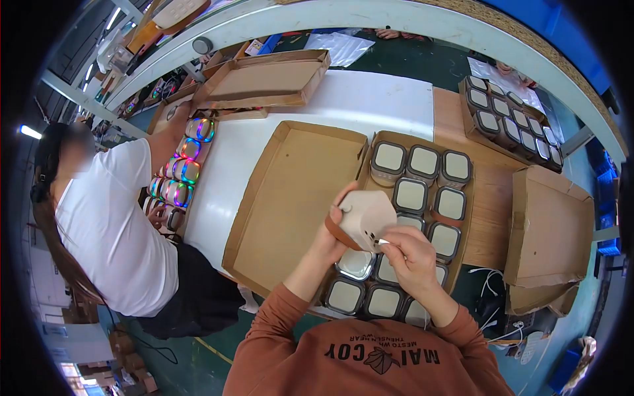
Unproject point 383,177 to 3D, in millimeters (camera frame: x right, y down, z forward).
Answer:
(156, -80, 524)

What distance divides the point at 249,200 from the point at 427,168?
521 millimetres

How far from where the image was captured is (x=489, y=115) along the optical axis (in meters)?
0.428

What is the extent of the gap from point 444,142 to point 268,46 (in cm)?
97.1

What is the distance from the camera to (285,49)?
836 mm

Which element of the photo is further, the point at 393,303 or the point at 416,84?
the point at 416,84

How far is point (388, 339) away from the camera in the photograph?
0.264 metres

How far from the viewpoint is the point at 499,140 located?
42.8cm

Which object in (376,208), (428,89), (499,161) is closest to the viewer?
(376,208)

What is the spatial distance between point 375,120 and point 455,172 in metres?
0.306

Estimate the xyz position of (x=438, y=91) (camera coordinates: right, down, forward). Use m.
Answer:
(0.412, -0.424, 0.560)

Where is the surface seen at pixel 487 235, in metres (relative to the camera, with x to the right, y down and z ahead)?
(0.468, 0.080, 0.441)

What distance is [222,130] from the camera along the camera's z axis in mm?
716

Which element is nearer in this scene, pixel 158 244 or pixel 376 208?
pixel 376 208

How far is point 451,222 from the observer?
16.65 inches

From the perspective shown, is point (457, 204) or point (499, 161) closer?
point (457, 204)

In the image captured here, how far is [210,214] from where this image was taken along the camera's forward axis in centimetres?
68.5

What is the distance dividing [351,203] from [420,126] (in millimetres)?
435

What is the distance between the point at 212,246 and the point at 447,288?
76.4cm

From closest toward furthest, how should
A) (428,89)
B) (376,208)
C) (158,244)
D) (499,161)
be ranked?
(376,208), (158,244), (499,161), (428,89)

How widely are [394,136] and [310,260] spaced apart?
1.293 feet

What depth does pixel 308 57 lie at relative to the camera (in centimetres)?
61.1

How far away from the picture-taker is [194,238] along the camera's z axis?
65.9cm
